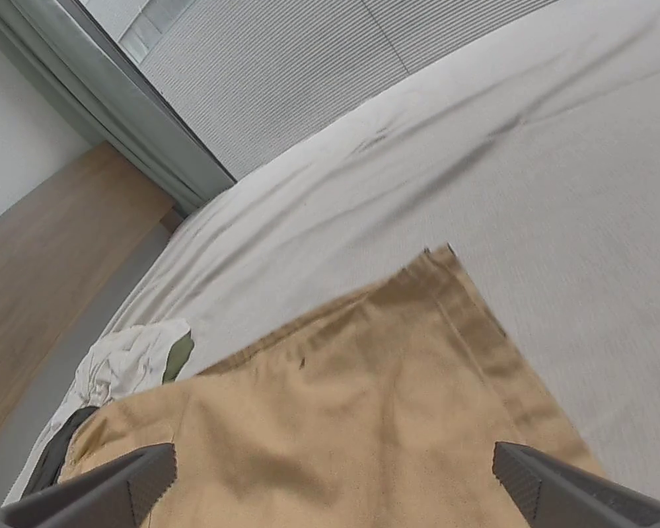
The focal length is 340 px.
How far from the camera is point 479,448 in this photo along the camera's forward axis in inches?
5.53

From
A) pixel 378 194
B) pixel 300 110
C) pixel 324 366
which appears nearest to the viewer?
pixel 324 366

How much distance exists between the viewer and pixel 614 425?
110mm

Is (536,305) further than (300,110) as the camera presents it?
No

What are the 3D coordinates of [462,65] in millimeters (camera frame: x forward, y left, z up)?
(647, -281, 427)

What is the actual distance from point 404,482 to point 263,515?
0.09 meters

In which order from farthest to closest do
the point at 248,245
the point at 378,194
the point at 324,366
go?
1. the point at 248,245
2. the point at 378,194
3. the point at 324,366

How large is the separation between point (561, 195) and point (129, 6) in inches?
57.92

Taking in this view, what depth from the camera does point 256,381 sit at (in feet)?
0.94

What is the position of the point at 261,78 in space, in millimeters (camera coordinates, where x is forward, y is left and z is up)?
(1080, 232, 632)

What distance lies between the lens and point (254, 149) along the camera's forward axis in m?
1.24

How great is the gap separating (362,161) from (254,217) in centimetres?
27.1

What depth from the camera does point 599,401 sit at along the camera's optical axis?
121 mm

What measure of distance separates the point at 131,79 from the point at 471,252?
1358mm

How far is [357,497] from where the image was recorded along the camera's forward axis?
6.08 inches

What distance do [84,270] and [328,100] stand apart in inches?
37.91

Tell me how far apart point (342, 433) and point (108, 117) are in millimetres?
1369

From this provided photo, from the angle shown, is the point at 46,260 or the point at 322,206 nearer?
the point at 322,206

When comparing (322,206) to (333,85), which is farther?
(333,85)

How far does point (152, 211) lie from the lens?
123.7 cm

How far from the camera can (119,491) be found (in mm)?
60

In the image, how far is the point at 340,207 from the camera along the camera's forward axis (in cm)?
45.0

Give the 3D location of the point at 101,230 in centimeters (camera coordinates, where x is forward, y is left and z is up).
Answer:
(103.8, 78.1, 12.0)
